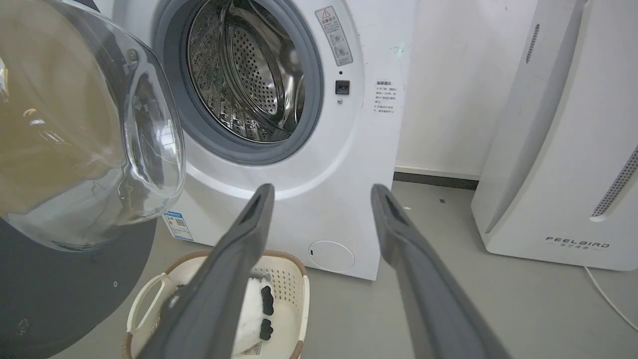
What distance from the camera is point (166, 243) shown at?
762 mm

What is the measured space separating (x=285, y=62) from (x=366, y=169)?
0.51 metres

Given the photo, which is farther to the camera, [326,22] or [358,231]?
[358,231]

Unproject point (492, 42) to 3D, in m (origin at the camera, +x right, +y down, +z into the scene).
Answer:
(0.497, -0.386, 0.686)

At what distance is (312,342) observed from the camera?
0.51 meters

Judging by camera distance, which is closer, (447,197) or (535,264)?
(535,264)

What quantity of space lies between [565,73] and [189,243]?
3.287ft

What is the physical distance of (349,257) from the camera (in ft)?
1.88

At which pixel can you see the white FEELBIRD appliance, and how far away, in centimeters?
[558, 149], 47.5 centimeters

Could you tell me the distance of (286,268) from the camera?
0.53 metres

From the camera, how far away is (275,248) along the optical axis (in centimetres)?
62.4

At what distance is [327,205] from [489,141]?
673 mm

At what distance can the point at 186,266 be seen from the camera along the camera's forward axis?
517 millimetres

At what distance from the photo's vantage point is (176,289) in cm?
49.1

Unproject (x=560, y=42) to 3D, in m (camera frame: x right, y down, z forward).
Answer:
(0.440, -0.245, 0.423)

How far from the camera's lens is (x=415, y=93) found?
81.3 cm

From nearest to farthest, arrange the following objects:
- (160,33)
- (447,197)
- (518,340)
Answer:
(160,33) → (518,340) → (447,197)

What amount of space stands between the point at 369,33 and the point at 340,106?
116 mm

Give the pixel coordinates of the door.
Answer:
(75, 149)
